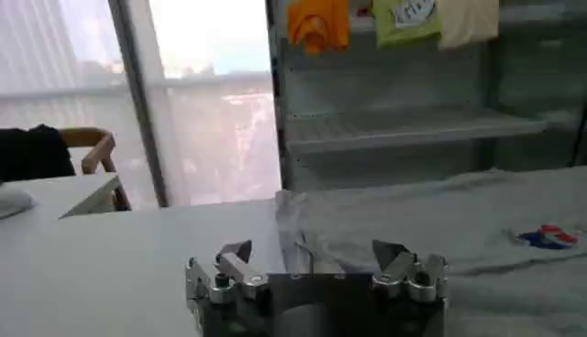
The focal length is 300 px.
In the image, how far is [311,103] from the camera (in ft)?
4.407

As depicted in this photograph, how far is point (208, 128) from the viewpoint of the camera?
1.582m

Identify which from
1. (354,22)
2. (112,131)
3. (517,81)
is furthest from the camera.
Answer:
(112,131)

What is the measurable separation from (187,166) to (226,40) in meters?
0.684

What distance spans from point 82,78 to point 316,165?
125.7cm

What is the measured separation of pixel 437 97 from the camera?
4.479 ft

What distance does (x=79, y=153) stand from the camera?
1.569 m

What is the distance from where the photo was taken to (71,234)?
16.32 inches

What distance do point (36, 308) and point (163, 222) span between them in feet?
0.540

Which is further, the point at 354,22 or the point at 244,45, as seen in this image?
the point at 244,45

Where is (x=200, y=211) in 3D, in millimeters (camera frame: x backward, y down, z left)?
(-454, 58, 141)

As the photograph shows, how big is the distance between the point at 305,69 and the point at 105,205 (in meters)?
0.957

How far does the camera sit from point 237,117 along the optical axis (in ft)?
5.116

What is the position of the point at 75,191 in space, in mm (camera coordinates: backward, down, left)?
(-566, 37, 412)

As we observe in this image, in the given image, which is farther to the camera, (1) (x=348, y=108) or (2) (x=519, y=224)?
(1) (x=348, y=108)

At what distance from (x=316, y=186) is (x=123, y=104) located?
3.543ft

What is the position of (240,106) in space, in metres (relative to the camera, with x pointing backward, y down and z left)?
(-1.539, -0.335, 0.273)

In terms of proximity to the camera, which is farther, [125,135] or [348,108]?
[125,135]

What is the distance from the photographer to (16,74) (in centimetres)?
150.0

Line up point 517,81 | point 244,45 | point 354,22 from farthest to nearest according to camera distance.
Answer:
point 244,45 > point 517,81 > point 354,22

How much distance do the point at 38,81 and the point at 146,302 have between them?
1.781 m

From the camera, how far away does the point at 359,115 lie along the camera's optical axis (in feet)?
4.281

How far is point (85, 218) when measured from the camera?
456 millimetres
